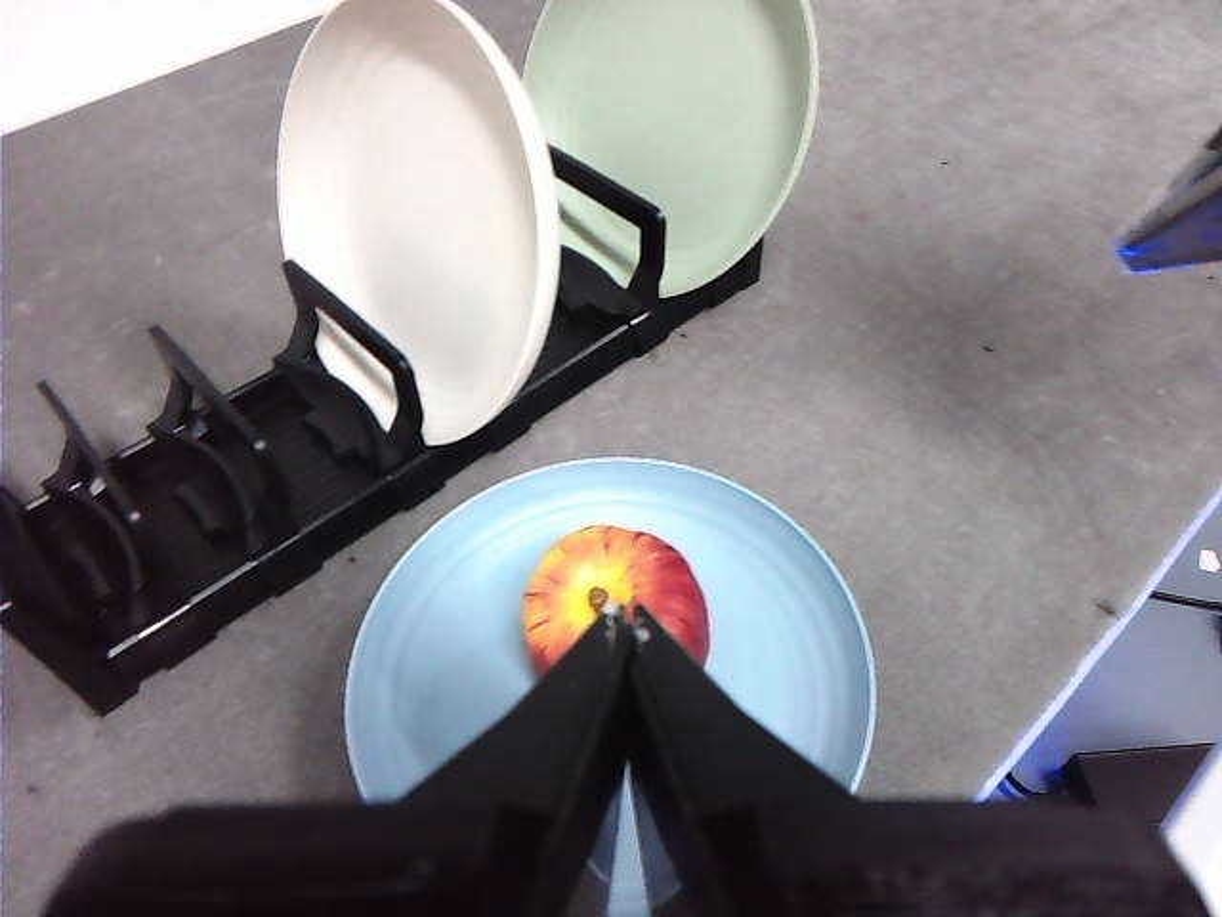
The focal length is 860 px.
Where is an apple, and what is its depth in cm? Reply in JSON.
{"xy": [600, 564], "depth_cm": 34.7}
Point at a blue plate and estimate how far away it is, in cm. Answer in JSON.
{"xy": [440, 667], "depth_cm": 36.3}
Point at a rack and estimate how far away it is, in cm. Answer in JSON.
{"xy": [264, 476], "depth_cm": 36.3}
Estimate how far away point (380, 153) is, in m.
0.424
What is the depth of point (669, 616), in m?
0.344
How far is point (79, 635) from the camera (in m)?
0.345
